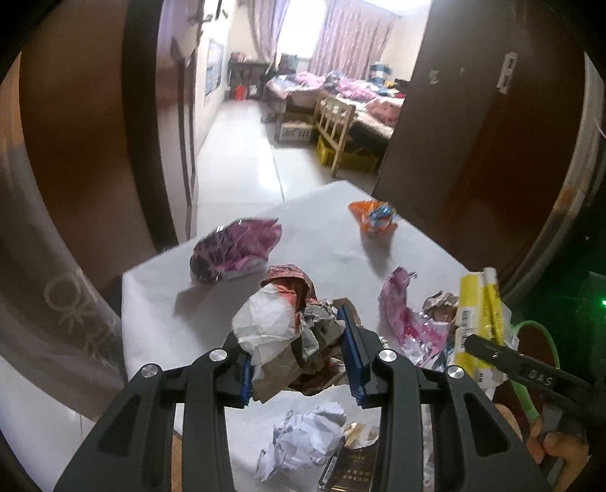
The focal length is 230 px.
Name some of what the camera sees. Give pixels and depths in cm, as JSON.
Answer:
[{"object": "white paper ball", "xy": [306, 439], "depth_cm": 15.9}, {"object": "white-clothed table", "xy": [322, 246], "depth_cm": 39.7}, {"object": "yellow box", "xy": [477, 302], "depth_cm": 17.1}]

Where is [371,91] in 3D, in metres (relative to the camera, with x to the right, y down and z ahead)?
(0.804, -1.860, 2.101)

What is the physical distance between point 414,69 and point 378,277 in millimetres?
1024

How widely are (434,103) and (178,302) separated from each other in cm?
104.7

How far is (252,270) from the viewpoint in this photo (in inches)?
12.69

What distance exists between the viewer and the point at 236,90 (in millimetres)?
3245

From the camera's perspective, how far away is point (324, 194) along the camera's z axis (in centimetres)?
51.5

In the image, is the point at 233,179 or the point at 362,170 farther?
the point at 362,170

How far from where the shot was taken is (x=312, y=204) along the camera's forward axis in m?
0.478

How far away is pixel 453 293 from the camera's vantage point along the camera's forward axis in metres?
0.369

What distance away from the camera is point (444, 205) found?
2.399 feet

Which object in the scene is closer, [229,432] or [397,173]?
[229,432]

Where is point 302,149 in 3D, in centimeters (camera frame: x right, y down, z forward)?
(0.5, -90.7, 188.6)

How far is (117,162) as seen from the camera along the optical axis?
0.891ft

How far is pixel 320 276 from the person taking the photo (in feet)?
1.146

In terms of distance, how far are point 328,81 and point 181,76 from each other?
2.182m

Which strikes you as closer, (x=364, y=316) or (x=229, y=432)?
(x=229, y=432)

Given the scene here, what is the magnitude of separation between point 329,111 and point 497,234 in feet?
5.252
